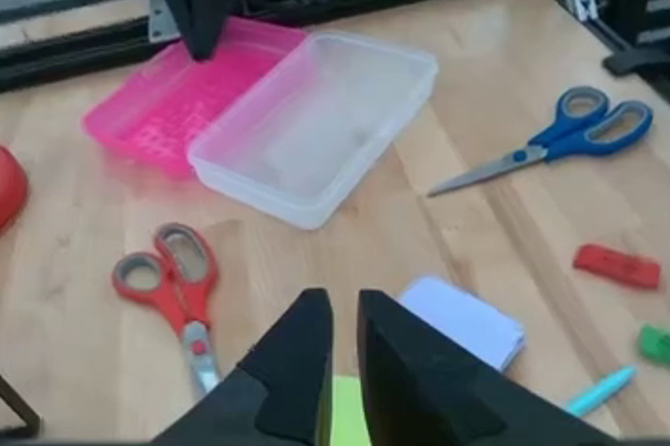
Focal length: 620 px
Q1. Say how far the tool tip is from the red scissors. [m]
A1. roughly 0.355 meters

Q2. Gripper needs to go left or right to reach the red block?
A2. right

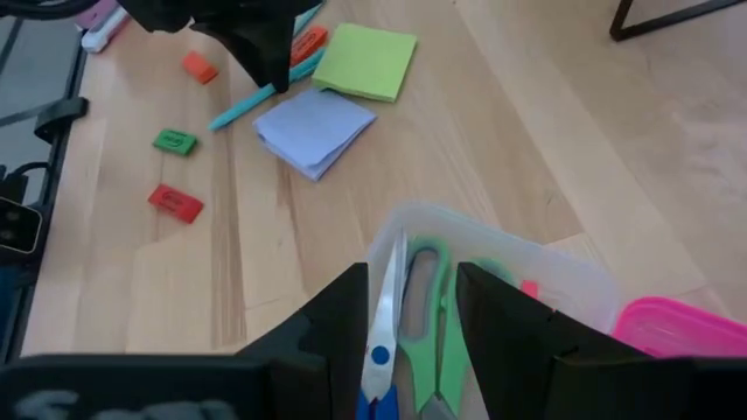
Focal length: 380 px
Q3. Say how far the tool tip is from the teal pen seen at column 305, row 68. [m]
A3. roughly 0.302 meters

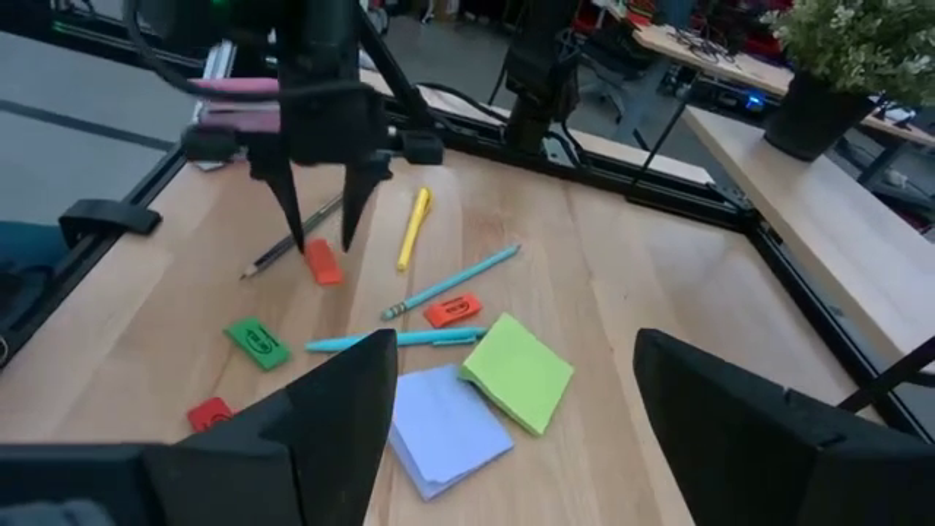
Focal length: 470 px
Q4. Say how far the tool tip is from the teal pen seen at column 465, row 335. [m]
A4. roughly 0.278 meters

